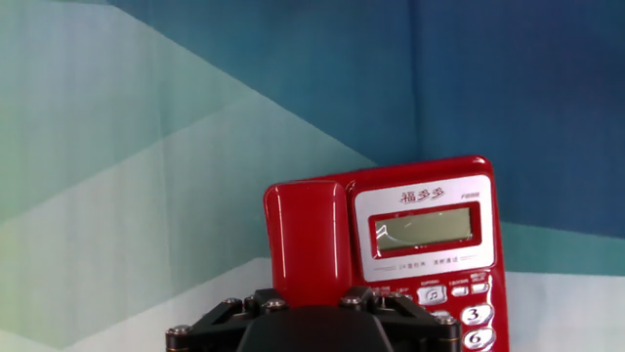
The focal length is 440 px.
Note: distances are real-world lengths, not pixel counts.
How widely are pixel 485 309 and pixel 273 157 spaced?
197mm

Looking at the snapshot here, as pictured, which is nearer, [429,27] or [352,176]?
[352,176]

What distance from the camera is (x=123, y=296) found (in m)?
0.366

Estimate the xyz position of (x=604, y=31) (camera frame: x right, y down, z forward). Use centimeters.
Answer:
(23.9, -12.5, 36.5)

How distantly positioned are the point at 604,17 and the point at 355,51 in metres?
0.209

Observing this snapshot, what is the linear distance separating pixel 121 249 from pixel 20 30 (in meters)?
0.202

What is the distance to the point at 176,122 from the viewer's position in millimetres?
366

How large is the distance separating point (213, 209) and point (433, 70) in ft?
0.706

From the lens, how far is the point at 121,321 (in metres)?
0.366

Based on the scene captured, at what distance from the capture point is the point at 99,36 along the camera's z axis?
36.7cm

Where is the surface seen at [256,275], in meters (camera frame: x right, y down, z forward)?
(-0.050, 0.077, 0.365)

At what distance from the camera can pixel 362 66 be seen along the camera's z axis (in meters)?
0.366

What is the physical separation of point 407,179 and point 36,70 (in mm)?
315

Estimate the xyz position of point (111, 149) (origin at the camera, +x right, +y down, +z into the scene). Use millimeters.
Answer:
(-169, -27, 366)

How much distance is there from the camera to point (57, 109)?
36.6 centimetres

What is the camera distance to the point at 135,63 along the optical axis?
1.202 feet

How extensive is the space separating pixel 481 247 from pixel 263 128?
0.192 meters

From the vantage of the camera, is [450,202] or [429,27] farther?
[429,27]

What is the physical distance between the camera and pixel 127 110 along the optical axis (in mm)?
366

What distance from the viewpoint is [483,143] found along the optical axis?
1.198ft

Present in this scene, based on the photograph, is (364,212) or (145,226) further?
(145,226)
